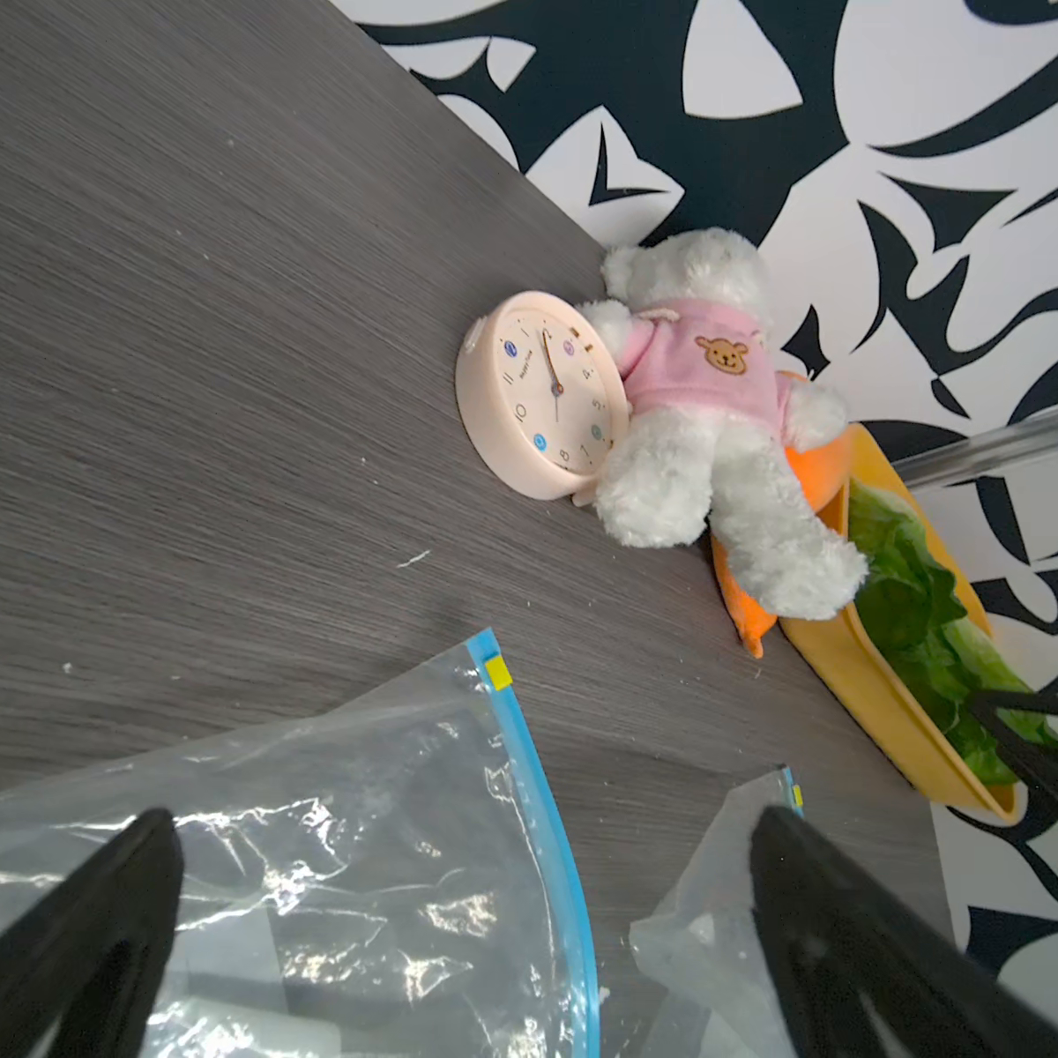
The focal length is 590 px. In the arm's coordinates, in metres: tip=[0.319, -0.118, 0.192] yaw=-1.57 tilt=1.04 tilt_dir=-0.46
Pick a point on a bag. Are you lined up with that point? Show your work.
Bag: at (383, 905)
Where the gripper would land if lowered vertically: (177, 809)
Error right in the picture ≈ 0.092 m
Error up in the picture ≈ -0.037 m
Picture right, in the arm's axes = (cos(yaw), sin(yaw)) = (cos(-1.57), sin(-1.57)) = (0.001, -1.000)
Picture up, in the arm's axes = (-sin(yaw), cos(yaw)) = (1.000, 0.001)
Move = error right × picture right + error up × picture up = 0.092 × (0.001, -1.000) + (-0.037) × (1.000, 0.001) = (-0.037, -0.092) m
Goal = tip + move = (0.319, -0.118) + (-0.037, -0.092) = (0.282, -0.210) m
Length of the move = √((-0.037)² + (-0.092)²) = 0.099 m
Lined up (within 0.02 m)? 0.099 ≥ 0.02, so no
